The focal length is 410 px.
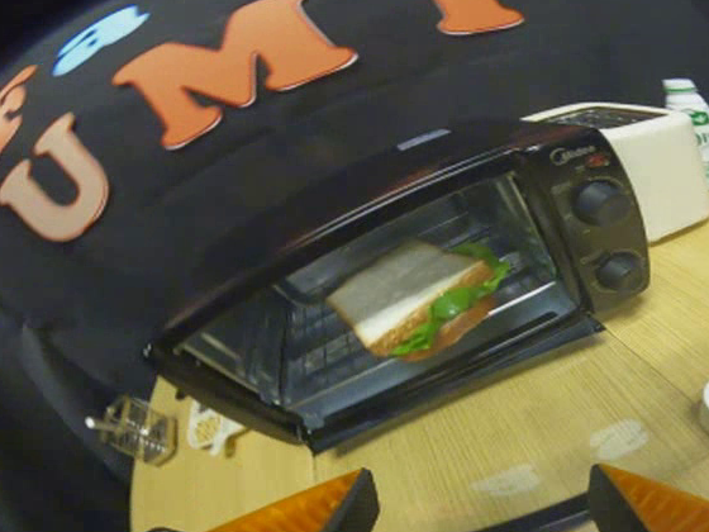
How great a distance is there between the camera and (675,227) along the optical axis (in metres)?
0.32

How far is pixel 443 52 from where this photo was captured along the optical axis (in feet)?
1.86

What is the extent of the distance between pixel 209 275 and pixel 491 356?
23.5 centimetres

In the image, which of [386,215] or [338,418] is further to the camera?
[338,418]

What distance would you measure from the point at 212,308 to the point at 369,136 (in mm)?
485

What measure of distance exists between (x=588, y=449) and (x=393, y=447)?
16.4cm

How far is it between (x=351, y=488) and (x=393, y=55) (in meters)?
0.65

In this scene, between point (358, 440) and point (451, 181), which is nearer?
point (451, 181)

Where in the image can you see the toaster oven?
(419, 269)

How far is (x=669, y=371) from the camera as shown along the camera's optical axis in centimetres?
22.1

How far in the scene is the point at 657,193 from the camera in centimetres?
30.5

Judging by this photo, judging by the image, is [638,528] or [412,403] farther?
[412,403]

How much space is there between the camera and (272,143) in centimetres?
65.3

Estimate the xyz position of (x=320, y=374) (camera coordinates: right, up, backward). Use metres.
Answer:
(-0.035, -0.113, -0.378)

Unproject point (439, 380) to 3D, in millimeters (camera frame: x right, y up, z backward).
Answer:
(66, -105, -314)

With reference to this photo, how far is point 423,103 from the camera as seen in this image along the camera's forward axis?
0.62 meters

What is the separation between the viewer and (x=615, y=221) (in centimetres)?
23.9

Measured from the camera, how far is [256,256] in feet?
0.91
